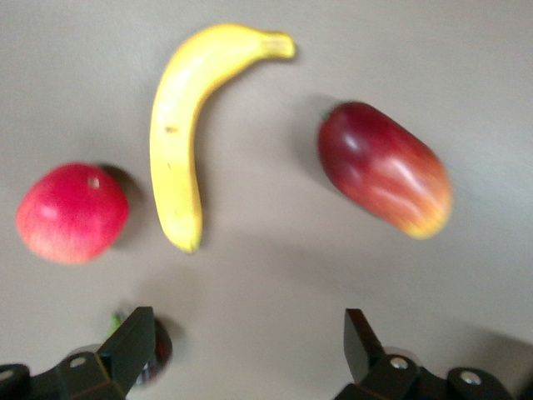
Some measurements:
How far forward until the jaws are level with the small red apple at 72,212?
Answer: 2.9 inches
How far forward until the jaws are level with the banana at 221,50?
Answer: 3.1 inches
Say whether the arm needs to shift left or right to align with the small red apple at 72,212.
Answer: Left
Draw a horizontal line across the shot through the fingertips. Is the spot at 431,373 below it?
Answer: Yes
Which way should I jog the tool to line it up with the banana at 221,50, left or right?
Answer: Left
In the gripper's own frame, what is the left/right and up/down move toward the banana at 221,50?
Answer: Left 0.9 inches; up 6.5 inches
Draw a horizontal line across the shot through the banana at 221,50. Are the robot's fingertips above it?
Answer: No
